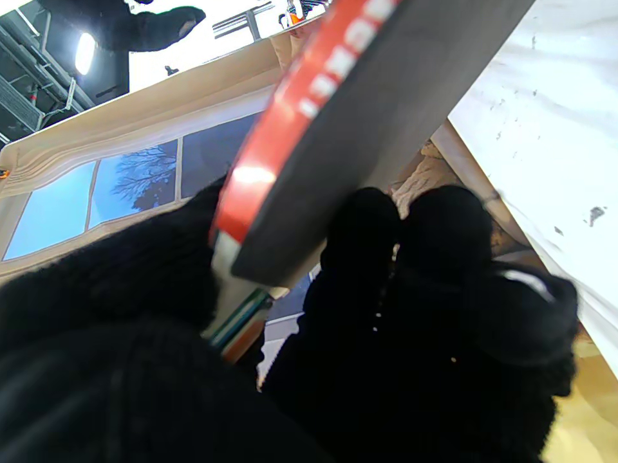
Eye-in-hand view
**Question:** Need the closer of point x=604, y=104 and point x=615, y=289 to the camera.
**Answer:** Point x=604, y=104

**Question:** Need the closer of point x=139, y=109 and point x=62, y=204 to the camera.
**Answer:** Point x=62, y=204

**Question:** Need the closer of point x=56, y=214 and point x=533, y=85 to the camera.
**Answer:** Point x=533, y=85

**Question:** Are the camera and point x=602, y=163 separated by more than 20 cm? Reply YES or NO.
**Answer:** YES

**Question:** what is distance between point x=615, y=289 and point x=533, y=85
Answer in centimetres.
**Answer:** About 18.7 cm

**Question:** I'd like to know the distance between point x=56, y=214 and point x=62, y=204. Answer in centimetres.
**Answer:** About 3.1 cm

